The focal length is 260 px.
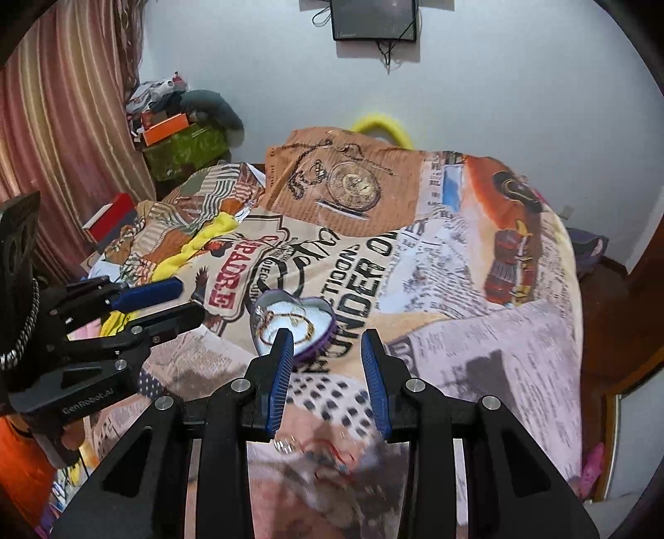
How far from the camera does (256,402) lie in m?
0.073

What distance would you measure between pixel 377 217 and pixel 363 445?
46.1 cm

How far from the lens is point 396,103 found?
1.053 m

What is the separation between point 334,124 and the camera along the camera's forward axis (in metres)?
1.264

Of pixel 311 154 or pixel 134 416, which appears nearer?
pixel 134 416

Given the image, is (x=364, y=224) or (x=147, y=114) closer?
(x=364, y=224)

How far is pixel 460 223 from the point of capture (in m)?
0.413

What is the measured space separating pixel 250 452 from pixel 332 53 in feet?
4.911

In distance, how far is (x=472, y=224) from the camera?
42.2cm

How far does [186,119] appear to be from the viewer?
112.5 cm

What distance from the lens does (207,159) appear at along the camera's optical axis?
1421 mm

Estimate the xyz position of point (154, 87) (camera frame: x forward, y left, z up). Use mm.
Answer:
(1085, 1141, 1257)

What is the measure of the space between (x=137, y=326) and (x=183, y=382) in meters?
0.182

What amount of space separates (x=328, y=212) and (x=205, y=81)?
159.9 centimetres

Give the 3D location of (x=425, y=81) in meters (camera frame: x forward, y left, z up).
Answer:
(0.902, -0.493, 0.926)

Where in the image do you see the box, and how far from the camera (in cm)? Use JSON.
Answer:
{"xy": [292, 321], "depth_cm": 29.7}

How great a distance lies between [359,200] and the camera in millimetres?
559

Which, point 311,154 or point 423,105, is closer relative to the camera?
point 311,154

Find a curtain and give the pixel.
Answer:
(62, 124)

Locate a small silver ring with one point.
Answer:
(284, 446)
